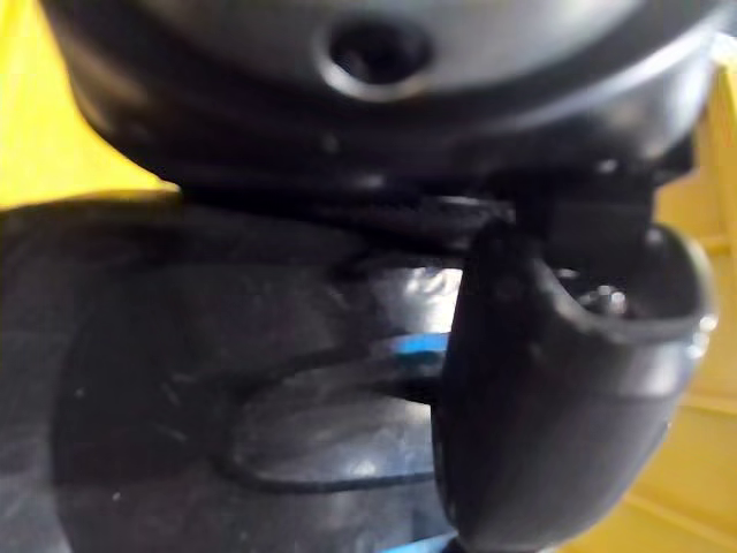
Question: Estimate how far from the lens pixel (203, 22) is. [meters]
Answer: 0.040 m

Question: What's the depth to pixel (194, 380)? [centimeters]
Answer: 6.7 cm

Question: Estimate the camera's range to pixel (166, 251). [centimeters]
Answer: 6.5 cm

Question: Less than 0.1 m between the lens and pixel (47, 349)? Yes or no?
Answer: Yes

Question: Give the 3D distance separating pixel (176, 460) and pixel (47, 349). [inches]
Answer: 1.2 in

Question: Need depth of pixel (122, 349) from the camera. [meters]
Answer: 0.064 m

